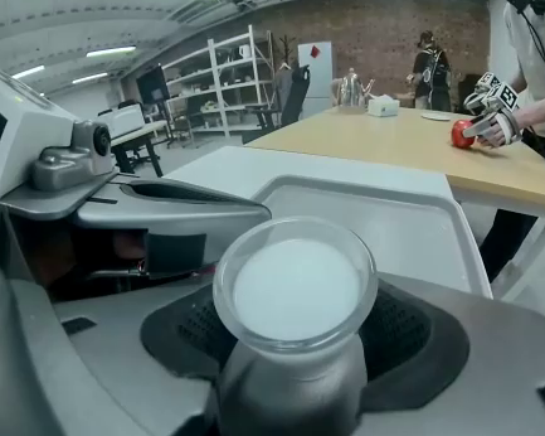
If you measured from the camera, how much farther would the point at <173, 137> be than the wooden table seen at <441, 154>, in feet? 12.2 ft
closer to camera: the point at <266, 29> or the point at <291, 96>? The point at <291, 96>
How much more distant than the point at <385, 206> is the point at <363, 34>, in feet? 5.6 ft
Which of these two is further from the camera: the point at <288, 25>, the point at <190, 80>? The point at <190, 80>
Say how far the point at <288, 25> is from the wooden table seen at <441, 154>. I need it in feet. 12.4 ft
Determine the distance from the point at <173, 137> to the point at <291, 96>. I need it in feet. 11.6 ft
